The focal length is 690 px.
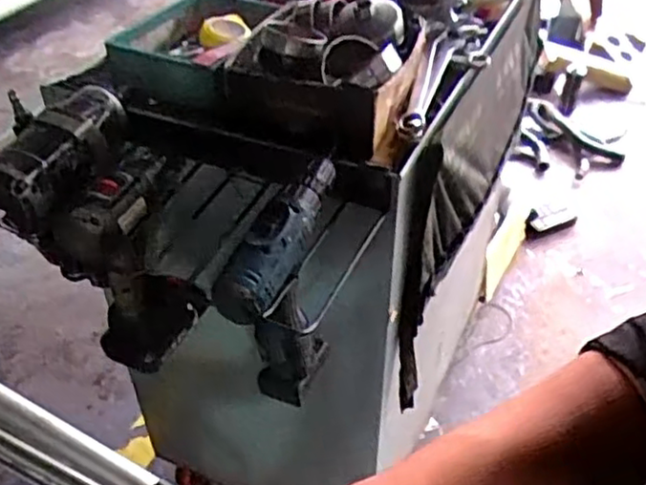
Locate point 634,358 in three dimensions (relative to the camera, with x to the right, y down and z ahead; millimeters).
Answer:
(179, 67, 396)

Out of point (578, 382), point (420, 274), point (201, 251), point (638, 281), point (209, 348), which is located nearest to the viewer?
point (578, 382)

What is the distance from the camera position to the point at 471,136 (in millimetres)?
874

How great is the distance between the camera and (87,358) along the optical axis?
6.251 ft

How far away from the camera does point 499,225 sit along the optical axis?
187.2 centimetres

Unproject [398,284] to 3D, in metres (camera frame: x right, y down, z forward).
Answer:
(0.088, 0.049, 0.814)

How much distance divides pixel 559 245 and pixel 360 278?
1467 millimetres

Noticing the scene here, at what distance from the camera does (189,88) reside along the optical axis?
0.79m

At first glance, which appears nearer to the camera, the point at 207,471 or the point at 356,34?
the point at 356,34

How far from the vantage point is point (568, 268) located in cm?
205.2

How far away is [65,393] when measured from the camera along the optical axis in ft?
5.55

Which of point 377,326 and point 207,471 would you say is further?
point 207,471

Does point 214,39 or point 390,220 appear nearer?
point 390,220

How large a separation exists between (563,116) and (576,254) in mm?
765

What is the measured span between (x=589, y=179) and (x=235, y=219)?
1.98 meters

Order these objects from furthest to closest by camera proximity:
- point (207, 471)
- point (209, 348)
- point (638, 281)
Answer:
point (638, 281)
point (207, 471)
point (209, 348)

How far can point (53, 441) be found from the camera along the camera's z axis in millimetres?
496

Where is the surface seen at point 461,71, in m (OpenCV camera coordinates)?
(0.169, -0.210, 0.844)

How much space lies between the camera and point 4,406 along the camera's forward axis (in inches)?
20.83

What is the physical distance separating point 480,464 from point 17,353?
69.53 inches

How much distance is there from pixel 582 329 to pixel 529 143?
0.85m

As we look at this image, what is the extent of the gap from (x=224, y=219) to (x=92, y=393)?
3.835 ft

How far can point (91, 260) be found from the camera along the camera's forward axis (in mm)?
683
